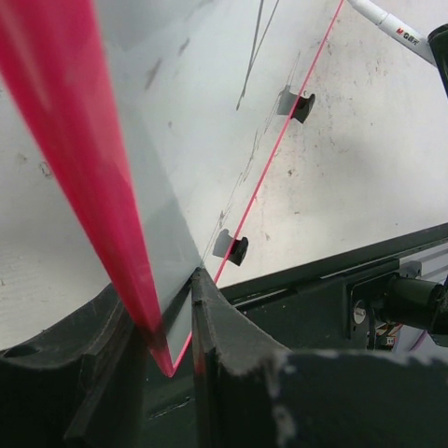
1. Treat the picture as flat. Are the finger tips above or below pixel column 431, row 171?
Below
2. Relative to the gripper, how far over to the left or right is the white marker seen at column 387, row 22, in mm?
132 mm right
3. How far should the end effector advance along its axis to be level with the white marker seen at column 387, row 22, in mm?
About 177 mm
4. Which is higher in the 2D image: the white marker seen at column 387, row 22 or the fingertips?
The white marker seen at column 387, row 22
